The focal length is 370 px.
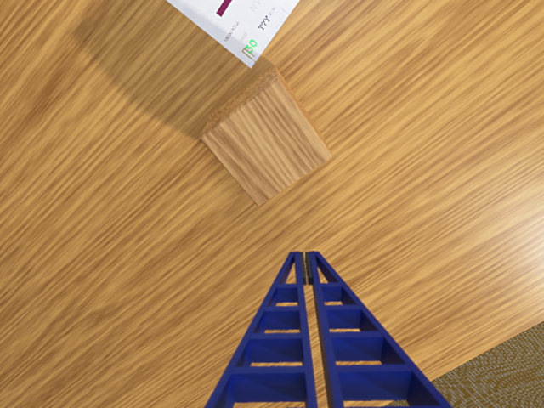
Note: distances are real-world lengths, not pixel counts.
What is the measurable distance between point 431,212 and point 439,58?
0.405ft

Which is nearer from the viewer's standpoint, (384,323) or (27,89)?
(27,89)

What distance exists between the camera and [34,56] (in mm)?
251

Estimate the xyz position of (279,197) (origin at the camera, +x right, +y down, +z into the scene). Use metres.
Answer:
(0.006, -0.005, 0.305)

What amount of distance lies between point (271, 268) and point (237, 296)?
0.148ft

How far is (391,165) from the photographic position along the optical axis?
0.966 feet

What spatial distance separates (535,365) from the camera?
166.7 cm

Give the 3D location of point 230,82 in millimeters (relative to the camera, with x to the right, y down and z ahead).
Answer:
(-29, -85, 262)

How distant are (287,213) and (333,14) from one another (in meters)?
0.151

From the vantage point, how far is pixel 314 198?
30.6 centimetres

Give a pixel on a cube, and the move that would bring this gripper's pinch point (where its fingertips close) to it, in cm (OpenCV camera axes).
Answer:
(265, 138), offset (-1.7, -6.1, 6.4)

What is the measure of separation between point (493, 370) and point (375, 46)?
6.217 ft

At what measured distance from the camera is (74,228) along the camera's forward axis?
1.025ft

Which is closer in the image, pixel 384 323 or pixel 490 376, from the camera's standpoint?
pixel 384 323

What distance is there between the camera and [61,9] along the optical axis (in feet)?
0.784

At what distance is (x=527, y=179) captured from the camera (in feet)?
0.997

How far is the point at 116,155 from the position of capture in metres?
0.284
